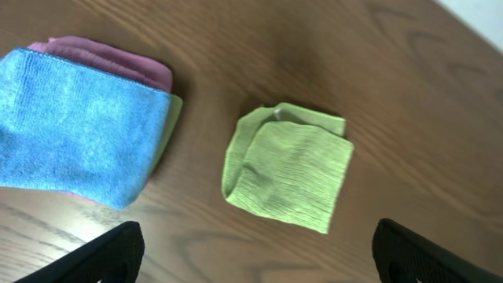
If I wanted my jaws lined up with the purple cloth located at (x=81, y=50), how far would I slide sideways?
184 mm to the left.
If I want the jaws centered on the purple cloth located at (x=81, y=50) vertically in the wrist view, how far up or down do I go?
41 mm up.
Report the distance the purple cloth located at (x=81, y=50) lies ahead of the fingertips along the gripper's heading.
215 mm.
